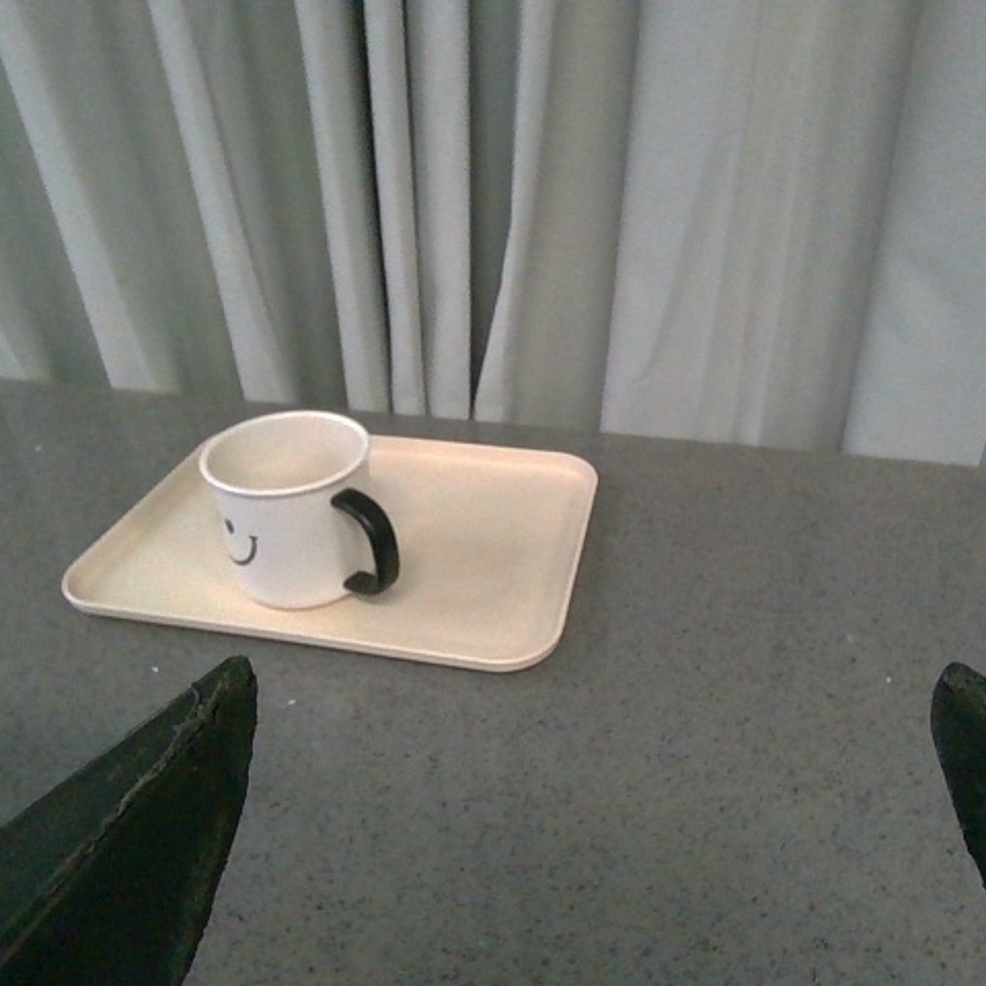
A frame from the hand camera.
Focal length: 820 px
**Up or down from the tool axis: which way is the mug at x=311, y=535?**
down

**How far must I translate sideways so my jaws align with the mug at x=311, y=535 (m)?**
left: 0.127

